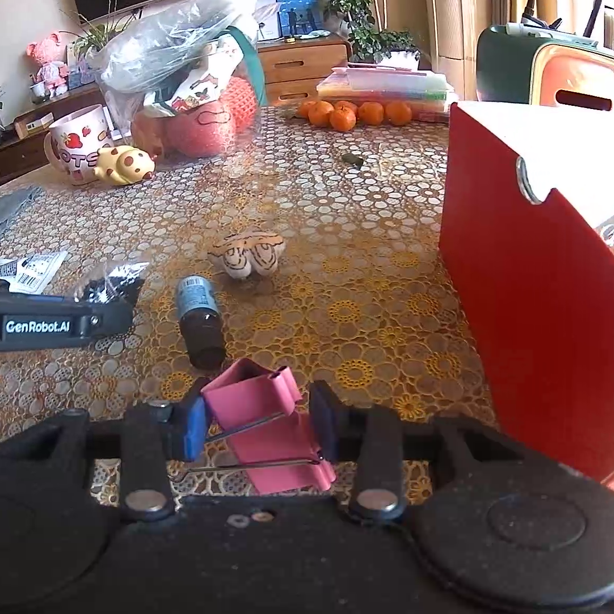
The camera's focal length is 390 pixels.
Side to side, the width of the small dark bottle is about 2.5 cm.
Comparing how far the box @ 588,382 and the small dark bottle are from the camera, the farther is the small dark bottle.
